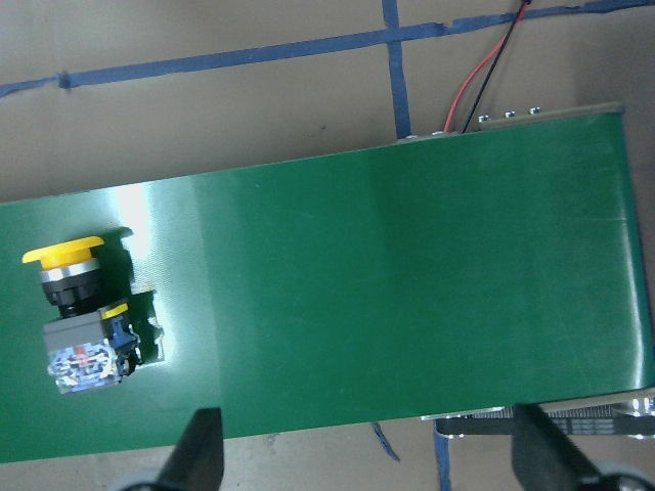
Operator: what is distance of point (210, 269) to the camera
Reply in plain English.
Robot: It's roughly 26.9 centimetres from the lens.
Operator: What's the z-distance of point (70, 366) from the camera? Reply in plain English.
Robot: Around 25.1 centimetres.
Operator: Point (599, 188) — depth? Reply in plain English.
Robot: Roughly 25.8 centimetres.
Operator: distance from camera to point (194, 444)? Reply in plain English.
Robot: 12.2 centimetres or so.
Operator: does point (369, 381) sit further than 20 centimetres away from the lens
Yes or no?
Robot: yes
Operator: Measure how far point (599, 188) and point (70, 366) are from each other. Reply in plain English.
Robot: 29.9 centimetres
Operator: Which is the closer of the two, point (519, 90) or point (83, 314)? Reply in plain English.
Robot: It looks like point (83, 314) is nearer.
